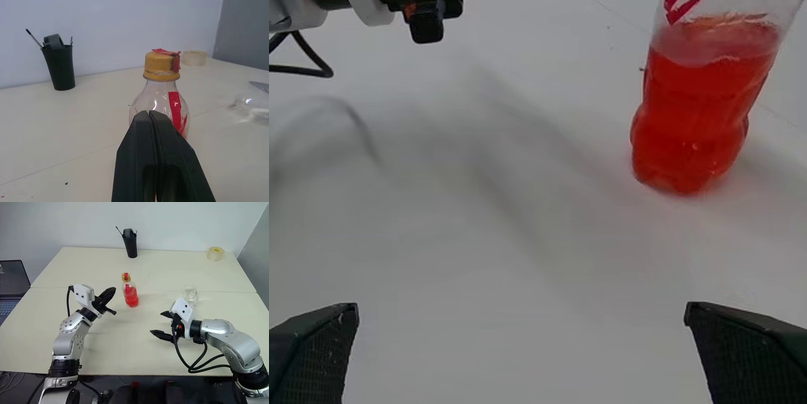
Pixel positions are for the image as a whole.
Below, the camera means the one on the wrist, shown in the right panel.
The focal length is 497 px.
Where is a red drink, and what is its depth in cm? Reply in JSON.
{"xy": [699, 110], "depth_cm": 23.6}
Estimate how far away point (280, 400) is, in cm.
6.7
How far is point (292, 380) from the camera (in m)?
0.07
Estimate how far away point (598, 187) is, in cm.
27.8
